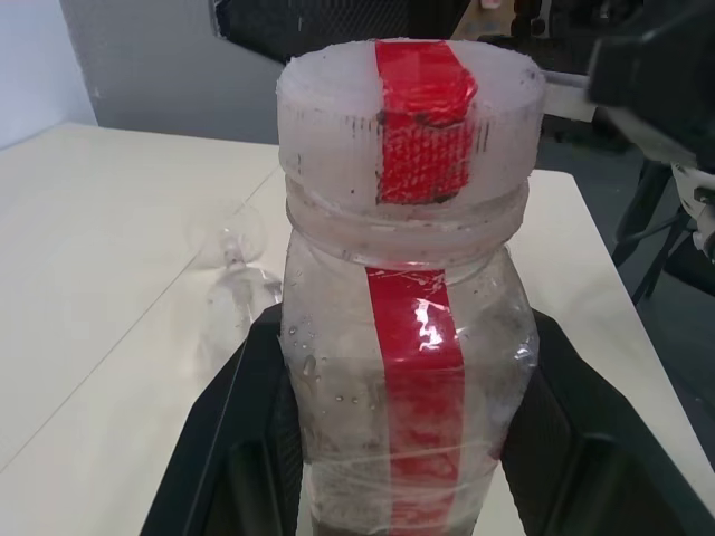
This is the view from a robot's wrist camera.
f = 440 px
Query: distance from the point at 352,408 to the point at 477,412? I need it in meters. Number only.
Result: 0.019
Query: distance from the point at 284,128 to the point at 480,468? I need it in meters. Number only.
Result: 0.063
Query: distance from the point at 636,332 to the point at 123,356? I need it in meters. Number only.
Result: 0.396
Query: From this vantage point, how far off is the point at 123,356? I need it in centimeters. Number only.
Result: 31.6
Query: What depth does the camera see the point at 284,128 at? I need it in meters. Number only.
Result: 0.060
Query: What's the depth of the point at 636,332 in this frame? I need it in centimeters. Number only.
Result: 35.3
